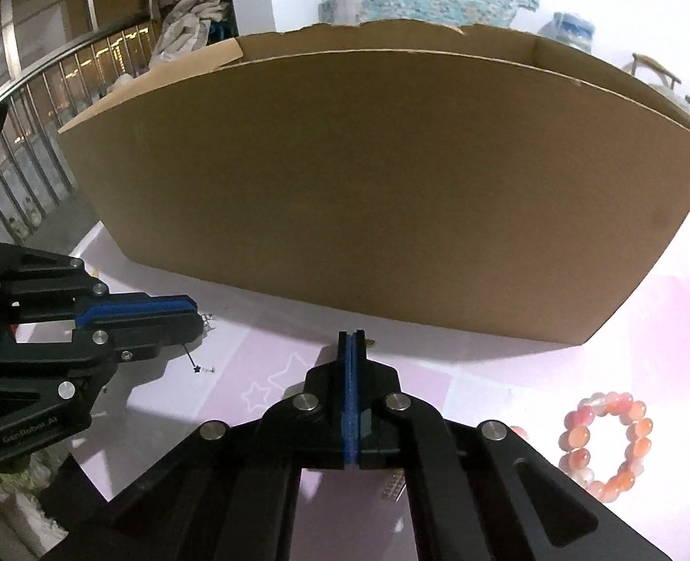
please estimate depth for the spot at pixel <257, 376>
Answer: Approx. 12.2 cm.
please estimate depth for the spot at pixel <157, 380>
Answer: Approx. 12.5 cm.
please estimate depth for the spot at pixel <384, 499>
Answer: Approx. 8.5 cm.
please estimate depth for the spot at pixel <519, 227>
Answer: Approx. 6.7 cm.
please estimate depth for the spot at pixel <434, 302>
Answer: Approx. 10.7 cm.
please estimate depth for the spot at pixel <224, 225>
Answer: Approx. 10.7 cm.
